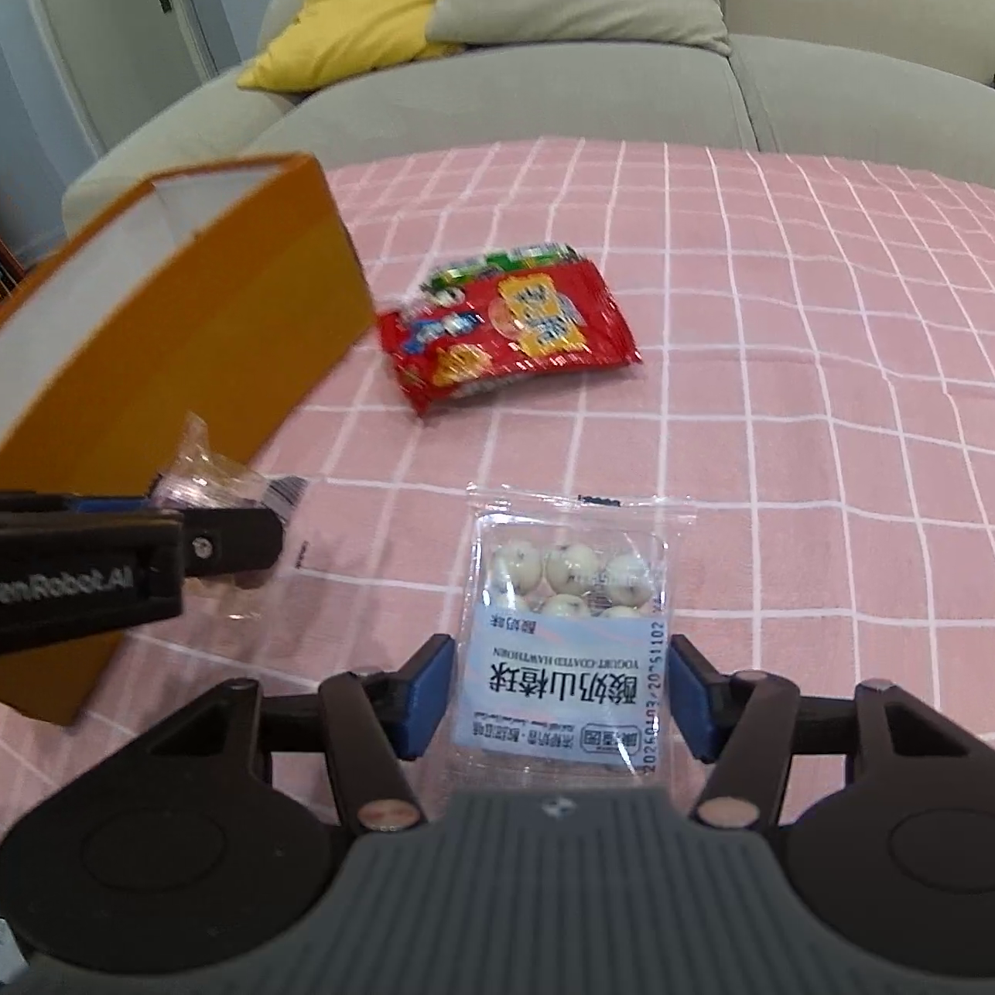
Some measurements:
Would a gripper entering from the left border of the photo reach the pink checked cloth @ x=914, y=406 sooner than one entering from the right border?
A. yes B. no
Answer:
B. no
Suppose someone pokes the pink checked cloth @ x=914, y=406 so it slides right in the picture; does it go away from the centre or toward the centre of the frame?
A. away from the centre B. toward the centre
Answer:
A. away from the centre
